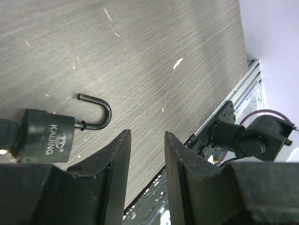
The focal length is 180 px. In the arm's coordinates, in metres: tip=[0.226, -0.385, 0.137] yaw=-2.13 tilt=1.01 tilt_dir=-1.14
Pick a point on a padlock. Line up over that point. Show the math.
Padlock: at (47, 139)
Where the gripper would land: (87, 119)
Error right in the image ≈ -0.054 m
Error up in the image ≈ -0.014 m
Image right, in the arm's axes = (cos(yaw), sin(yaw)) = (cos(-2.13), sin(-2.13)) = (-0.531, -0.848)
Image up, in the arm's axes = (-sin(yaw), cos(yaw)) = (0.848, -0.531)
Move = error right × image right + error up × image up = -0.054 × (-0.531, -0.848) + (-0.014) × (0.848, -0.531) = (0.017, 0.053) m
Goal = tip + move = (0.226, -0.385) + (0.017, 0.053) = (0.243, -0.332) m
Distance to move = √(0.017² + 0.053²) = 0.056 m
Lined up already (within 0.02 m)? 0.056 ≥ 0.02, so no
